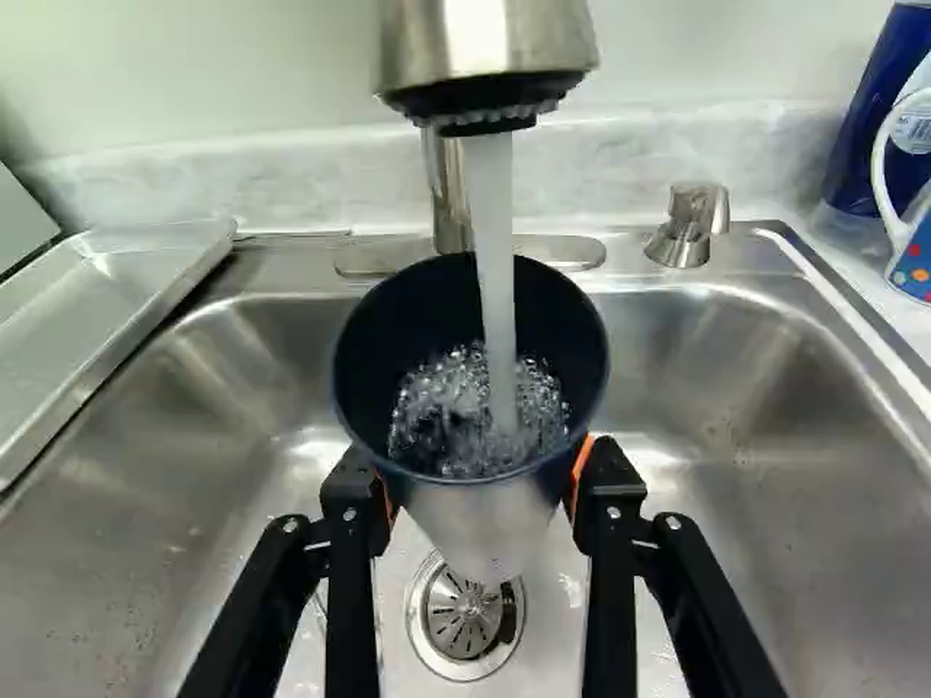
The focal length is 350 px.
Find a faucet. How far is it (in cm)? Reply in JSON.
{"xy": [700, 204], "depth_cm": 27.0}
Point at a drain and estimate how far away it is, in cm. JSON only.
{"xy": [463, 624], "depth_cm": 32.4}
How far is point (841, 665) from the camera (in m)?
0.21
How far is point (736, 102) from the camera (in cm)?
31.3
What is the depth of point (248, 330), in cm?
34.6
